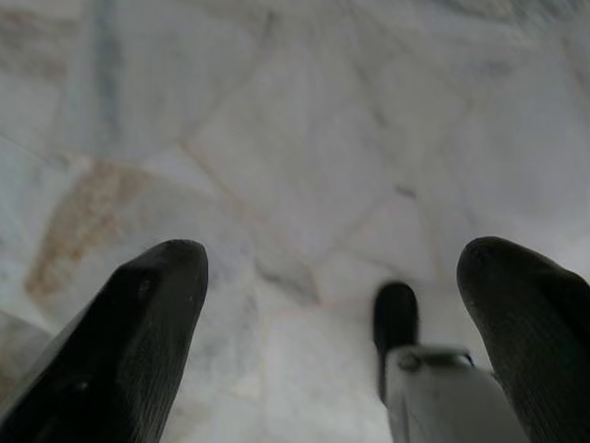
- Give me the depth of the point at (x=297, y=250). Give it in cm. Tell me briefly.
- It's 67.2 cm away.
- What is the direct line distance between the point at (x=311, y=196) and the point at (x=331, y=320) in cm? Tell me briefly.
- About 20.8 cm, straight-line.
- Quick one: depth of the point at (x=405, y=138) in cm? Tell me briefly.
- Its depth is about 67.0 cm.
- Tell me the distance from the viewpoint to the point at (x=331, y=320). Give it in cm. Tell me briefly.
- Close to 65.7 cm.
